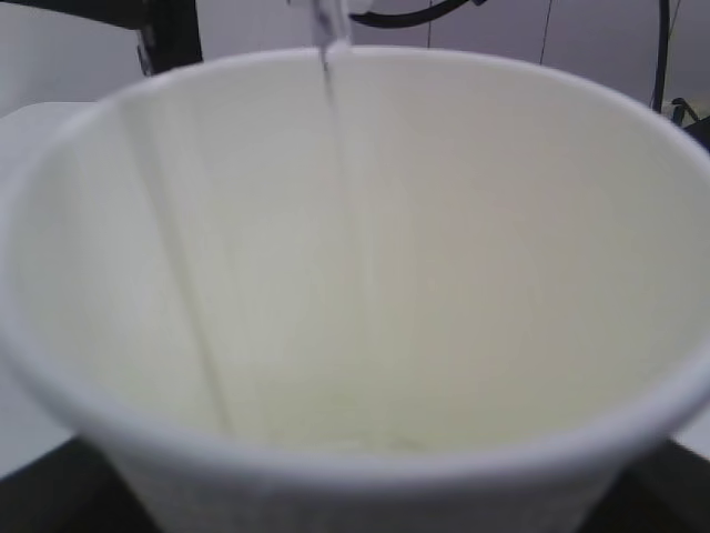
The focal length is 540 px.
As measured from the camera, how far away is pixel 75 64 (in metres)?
0.621

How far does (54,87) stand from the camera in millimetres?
619
